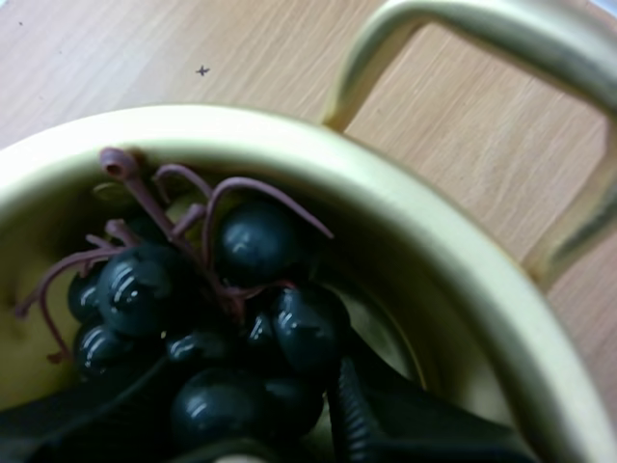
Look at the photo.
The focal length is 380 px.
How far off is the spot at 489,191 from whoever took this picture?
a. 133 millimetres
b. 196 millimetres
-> a. 133 millimetres
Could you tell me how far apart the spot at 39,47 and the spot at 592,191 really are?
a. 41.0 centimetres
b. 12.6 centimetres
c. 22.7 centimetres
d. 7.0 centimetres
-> c. 22.7 centimetres
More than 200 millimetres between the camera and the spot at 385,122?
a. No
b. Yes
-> a. No
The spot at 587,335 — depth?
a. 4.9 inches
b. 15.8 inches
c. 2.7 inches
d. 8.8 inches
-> a. 4.9 inches
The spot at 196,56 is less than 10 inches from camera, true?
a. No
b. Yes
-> b. Yes
